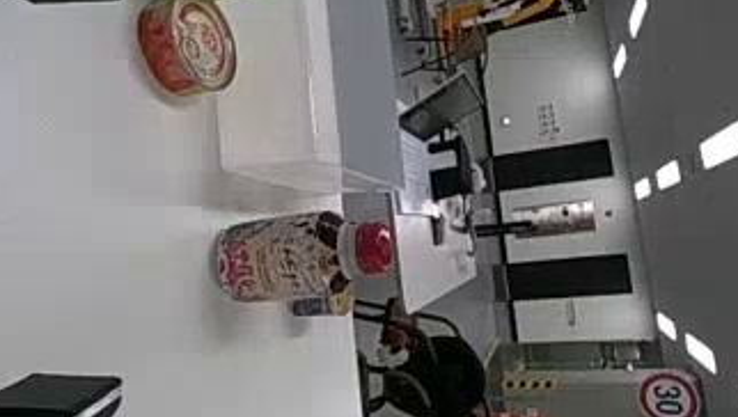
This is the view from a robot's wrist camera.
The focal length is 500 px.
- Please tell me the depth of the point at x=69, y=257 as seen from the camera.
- That's 272mm.
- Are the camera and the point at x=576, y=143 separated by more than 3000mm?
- yes
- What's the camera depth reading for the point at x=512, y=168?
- About 7549mm from the camera.
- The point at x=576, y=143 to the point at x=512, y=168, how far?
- Straight line: 974mm.
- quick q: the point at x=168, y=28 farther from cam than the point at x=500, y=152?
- no
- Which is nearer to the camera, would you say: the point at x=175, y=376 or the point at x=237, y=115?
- Looks like the point at x=175, y=376.
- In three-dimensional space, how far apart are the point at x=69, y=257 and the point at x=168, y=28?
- Best guess: 165mm.
